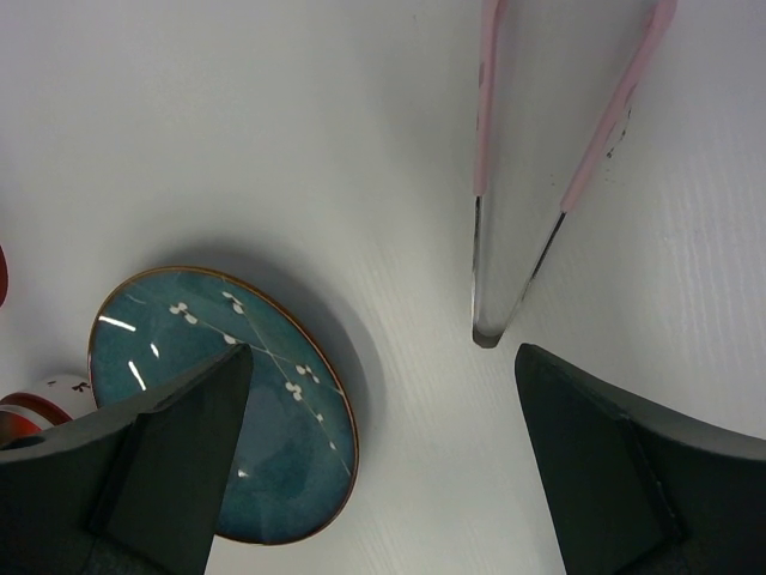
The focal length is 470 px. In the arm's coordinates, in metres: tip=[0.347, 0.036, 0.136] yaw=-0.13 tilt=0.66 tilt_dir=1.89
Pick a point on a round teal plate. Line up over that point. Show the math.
Round teal plate: pixel (171, 318)
Going straight down, the gripper lands at: (456, 268)
Gap right in the image ≈ -0.193 m
Gap up in the image ≈ -0.043 m
Image right, in the arm's axes = (cos(yaw), sin(yaw)) = (cos(-0.13), sin(-0.13)) = (0.992, -0.130)
Image up, in the arm's axes = (-sin(yaw), cos(yaw)) = (0.130, 0.992)
Move = gap right × image right + gap up × image up = -0.193 × (0.992, -0.130) + (-0.043) × (0.130, 0.992) = (-0.197, -0.018) m
Target = tip + move = (0.347, 0.036) + (-0.197, -0.018) = (0.150, 0.018) m
Length of the move = √((-0.197)² + (-0.018)²) = 0.198 m
Lined up before moving (within 0.02 m)? 0.198 ≥ 0.02, so no
